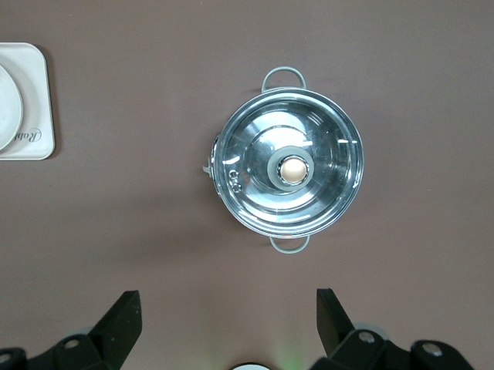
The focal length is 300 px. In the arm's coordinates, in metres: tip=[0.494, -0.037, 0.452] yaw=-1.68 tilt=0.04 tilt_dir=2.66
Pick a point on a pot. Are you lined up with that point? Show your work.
Pot: pixel (258, 166)
Spot straight below the gripper: (243, 187)
Error right in the picture ≈ 0.026 m
Error up in the picture ≈ 0.038 m
Picture right, in the arm's axes = (cos(yaw), sin(yaw)) = (cos(-1.68), sin(-1.68)) = (-0.109, -0.994)
Picture up, in the arm's axes = (-sin(yaw), cos(yaw)) = (0.994, -0.109)
Move = error right × picture right + error up × picture up = 0.026 × (-0.109, -0.994) + 0.038 × (0.994, -0.109) = (0.035, -0.030) m
Target = tip + move = (0.494, -0.037) + (0.035, -0.030) = (0.529, -0.067) m
Distance to move = √(0.035² + (-0.030)²) = 0.046 m
Lined up (within 0.02 m)? 0.046 ≥ 0.02, so no
